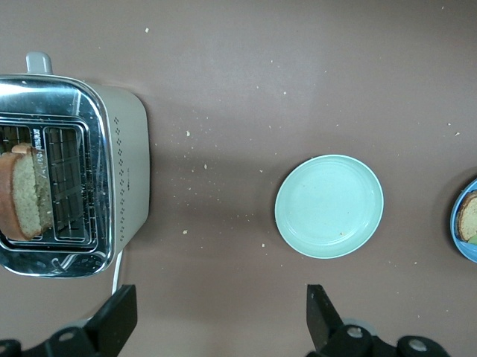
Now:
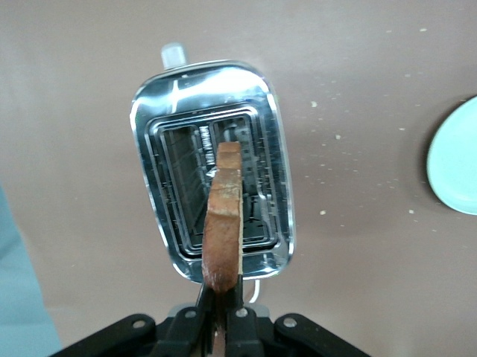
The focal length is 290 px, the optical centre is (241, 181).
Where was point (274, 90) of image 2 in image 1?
[154, 113]
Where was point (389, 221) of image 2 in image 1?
[243, 250]
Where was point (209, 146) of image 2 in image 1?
[40, 148]
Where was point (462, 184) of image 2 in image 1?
[305, 228]
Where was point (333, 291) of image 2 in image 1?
[187, 308]
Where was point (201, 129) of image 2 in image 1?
[35, 131]
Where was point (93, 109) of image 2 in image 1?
out of view
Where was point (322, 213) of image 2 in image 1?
[184, 232]
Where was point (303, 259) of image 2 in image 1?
[163, 273]
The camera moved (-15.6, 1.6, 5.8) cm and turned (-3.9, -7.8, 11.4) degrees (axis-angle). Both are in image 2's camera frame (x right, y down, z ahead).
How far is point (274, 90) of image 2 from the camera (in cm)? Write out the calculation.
Match in image 1: (154, 113)
Lens distortion: small
Without the rotation = (154, 113) rotated by (3.9, 7.8, -11.4) degrees = (181, 109)
Parallax in x = 181 - 274 = -93 px
Pixels from centre = 181 - 241 = -60 px
Depth = (focal length * move right - pixels from centre * move ahead) / parallax = (290 * (-15.6) - (-60) * 5.8) / (-93) = (-4524 - (-348)) / (-93) = -4176 / (-93) = 44.9 cm
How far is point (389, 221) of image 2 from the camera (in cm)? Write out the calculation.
Match in image 1: (243, 250)
Lens distortion: small
Without the rotation = (243, 250) rotated by (3.9, 7.8, -11.4) degrees = (294, 225)
Parallax in x = 294 - 389 = -95 px
Pixels from centre = 294 - 241 = 53 px
Depth = (focal length * move right - pixels from centre * move ahead) / parallax = (290 * (-15.6) - 53 * 5.8) / (-95) = (-4524 - 307.4) / (-95) = -4831.4 / (-95) = 50.9 cm
